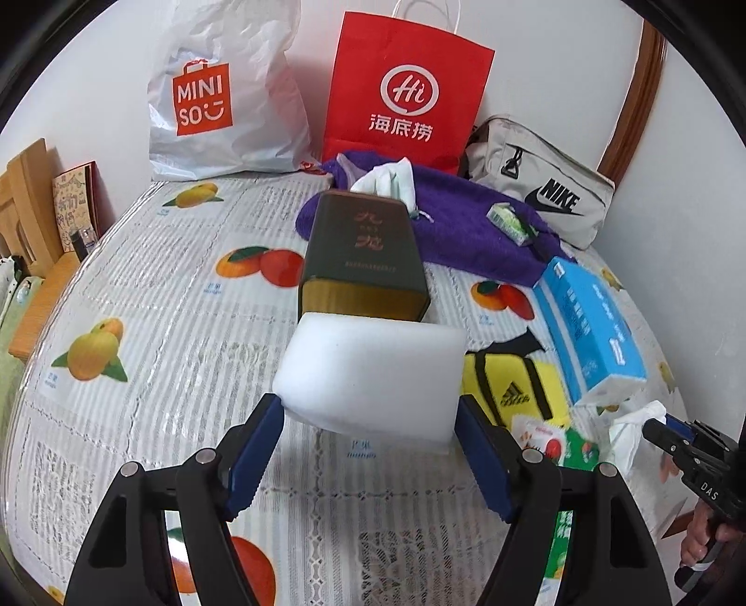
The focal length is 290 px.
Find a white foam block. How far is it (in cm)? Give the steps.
Location: (353, 375)
Edges: (359, 437), (377, 318)
Apparent size = sqrt((377 - 359)^2 + (437 - 318)^2) = 120 px
Real size ≈ 5.2 cm
Depth = focal length * real size / apparent size = 290 * 5.2 / 120 = 12.6 cm
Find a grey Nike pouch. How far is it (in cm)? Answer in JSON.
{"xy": [511, 161], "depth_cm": 39.7}
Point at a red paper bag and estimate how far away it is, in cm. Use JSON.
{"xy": [408, 85], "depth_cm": 30.3}
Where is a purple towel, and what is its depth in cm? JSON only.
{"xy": [459, 238], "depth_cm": 27.1}
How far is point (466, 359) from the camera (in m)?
0.191
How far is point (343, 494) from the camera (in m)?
0.140
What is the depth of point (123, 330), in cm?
16.8
